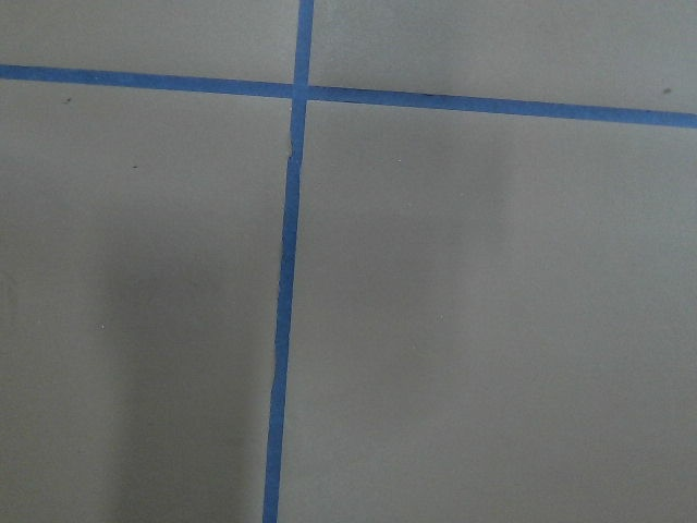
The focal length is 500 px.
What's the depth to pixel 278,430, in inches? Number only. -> 13.8
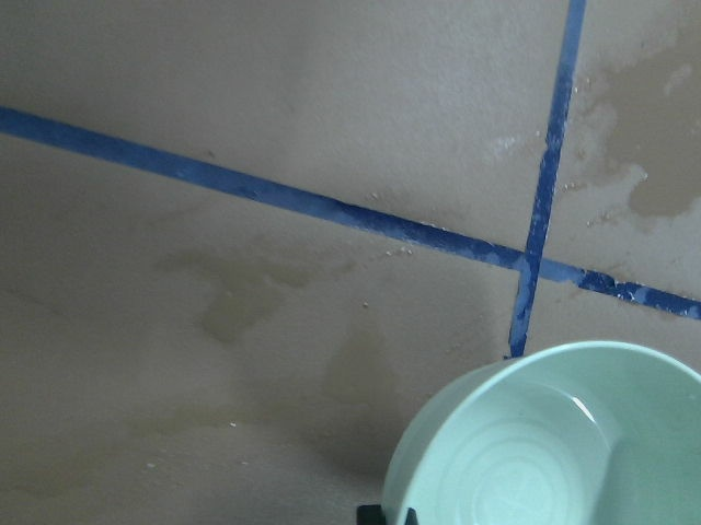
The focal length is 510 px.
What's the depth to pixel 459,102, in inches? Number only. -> 9.4
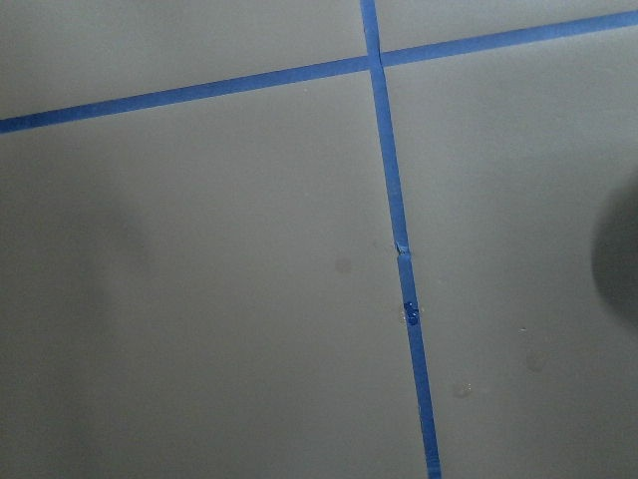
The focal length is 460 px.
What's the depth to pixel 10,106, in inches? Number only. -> 13.1
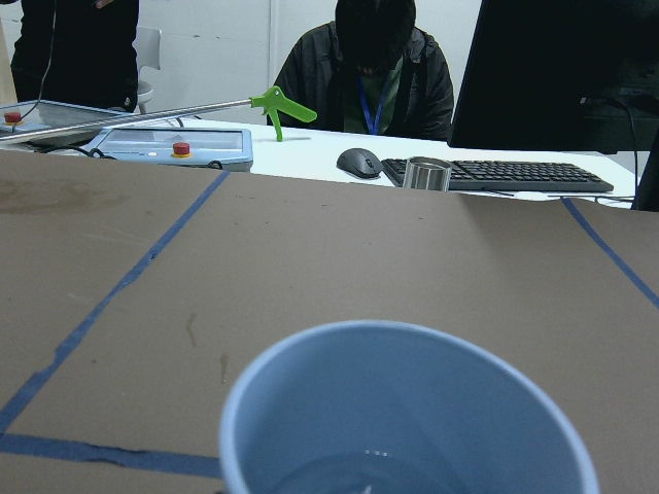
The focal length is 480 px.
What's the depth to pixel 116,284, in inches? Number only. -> 13.2
